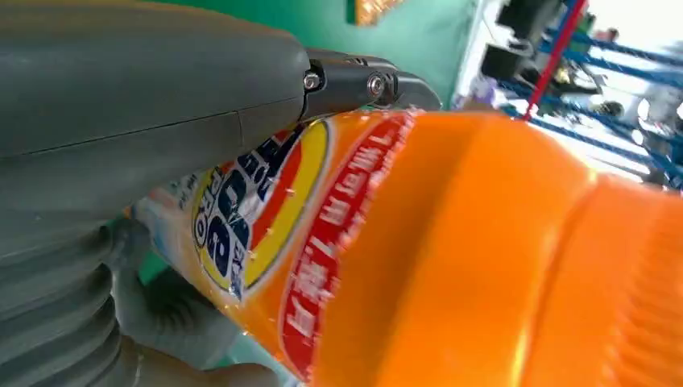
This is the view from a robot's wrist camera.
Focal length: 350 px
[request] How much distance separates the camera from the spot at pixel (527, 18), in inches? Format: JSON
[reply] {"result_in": 33.3}
